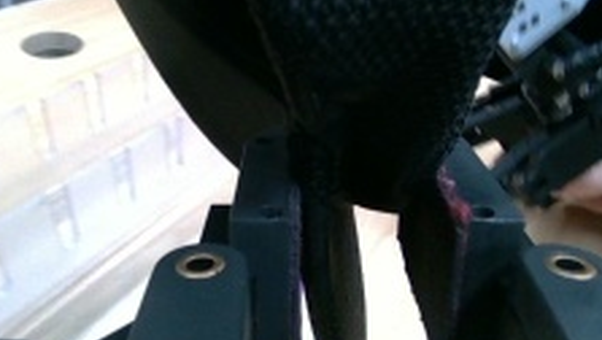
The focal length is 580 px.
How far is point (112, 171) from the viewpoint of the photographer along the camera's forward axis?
0.297 m

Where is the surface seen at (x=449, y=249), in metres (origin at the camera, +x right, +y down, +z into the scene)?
(0.020, 0.011, 0.079)

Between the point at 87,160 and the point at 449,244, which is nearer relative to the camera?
the point at 449,244

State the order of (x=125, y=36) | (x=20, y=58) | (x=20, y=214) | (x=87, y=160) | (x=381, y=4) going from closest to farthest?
(x=381, y=4) < (x=20, y=214) < (x=87, y=160) < (x=20, y=58) < (x=125, y=36)

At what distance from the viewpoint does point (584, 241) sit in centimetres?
39.3

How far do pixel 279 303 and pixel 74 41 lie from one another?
0.485 metres

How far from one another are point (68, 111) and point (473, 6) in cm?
31.8

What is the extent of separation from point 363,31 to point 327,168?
0.077 feet

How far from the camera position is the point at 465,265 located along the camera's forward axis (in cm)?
7.7

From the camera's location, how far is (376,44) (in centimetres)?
6.8

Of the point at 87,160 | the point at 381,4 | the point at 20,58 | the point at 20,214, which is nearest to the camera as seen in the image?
the point at 381,4

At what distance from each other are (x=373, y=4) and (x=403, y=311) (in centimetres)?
28.2

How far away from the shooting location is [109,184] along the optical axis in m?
0.299

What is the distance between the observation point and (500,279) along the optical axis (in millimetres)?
77

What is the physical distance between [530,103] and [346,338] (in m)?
0.286

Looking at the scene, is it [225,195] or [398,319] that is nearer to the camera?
[398,319]

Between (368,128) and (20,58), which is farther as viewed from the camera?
(20,58)

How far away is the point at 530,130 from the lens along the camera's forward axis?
13.71 inches

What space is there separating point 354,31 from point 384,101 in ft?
0.042

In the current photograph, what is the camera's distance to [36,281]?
0.925ft

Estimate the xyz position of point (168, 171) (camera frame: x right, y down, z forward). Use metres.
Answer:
(-0.077, 0.001, 0.341)

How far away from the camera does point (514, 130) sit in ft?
1.187

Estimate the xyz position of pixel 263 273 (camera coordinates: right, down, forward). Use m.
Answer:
(-0.005, 0.013, 0.077)
